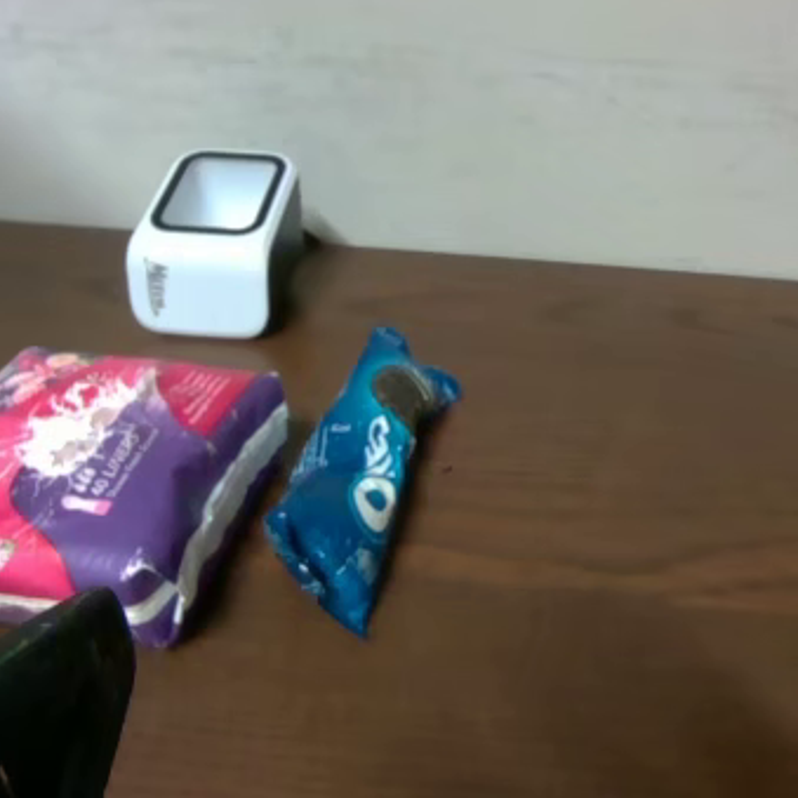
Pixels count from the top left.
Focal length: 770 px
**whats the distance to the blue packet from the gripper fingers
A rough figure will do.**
21 centimetres.

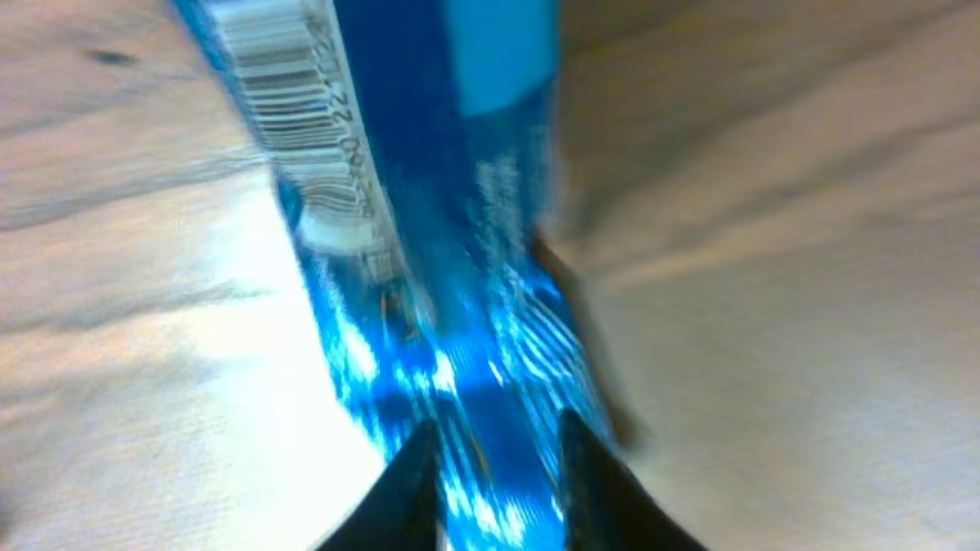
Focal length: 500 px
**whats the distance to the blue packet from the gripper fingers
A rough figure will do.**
7 centimetres.

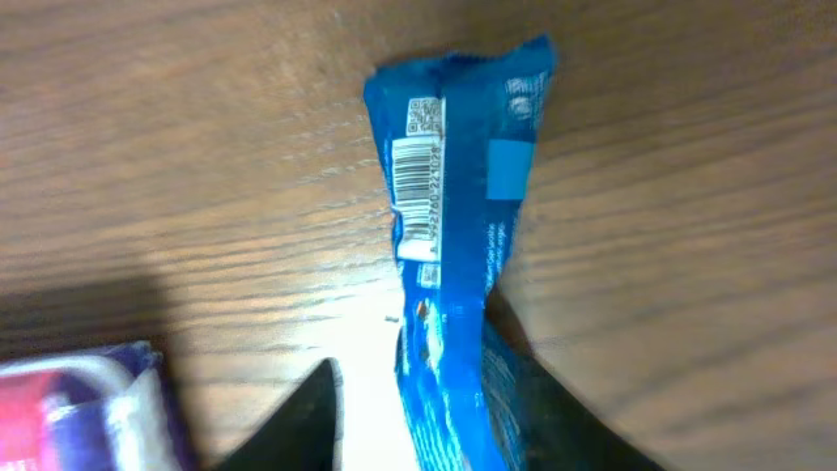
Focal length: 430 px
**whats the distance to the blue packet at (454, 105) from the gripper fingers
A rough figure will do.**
7 centimetres.

